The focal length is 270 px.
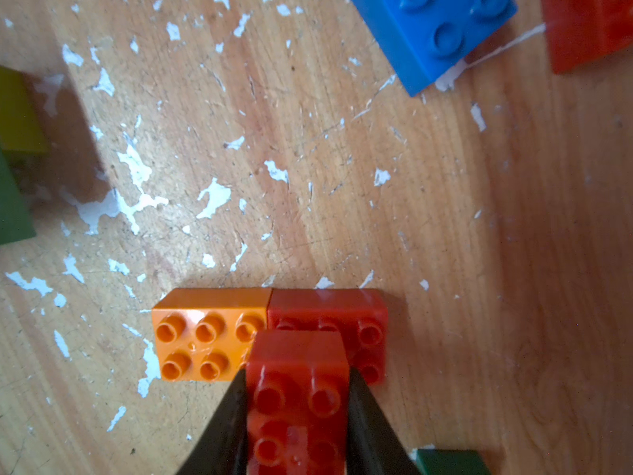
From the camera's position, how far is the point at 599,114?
11.7 cm

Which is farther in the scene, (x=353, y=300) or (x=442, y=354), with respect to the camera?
(x=442, y=354)

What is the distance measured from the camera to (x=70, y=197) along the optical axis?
11.5 centimetres

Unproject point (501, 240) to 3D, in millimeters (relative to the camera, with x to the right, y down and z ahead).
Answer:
(83, 1, 126)

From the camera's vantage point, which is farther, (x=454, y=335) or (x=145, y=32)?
(x=454, y=335)

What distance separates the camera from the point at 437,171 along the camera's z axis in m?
0.119

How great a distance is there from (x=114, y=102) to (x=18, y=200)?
51 millimetres

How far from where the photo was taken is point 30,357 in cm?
13.0

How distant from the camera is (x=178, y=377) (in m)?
0.108

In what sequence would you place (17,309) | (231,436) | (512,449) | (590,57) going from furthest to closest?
(512,449), (17,309), (590,57), (231,436)

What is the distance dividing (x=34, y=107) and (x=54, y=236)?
0.175 feet

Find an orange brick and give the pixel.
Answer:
(205, 333)

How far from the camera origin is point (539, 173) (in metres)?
0.121

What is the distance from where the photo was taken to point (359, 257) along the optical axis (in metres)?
0.125

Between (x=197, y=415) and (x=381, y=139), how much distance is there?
0.159 metres

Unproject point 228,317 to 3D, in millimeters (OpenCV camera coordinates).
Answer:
(-36, 30, 107)

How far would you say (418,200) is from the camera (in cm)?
12.1

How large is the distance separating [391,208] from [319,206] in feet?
0.104

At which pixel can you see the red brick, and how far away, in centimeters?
(298, 394), 7.5 centimeters
